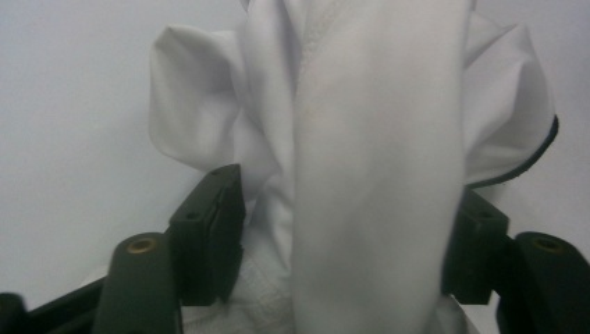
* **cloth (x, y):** 376,167
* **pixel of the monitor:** No monitor in view.
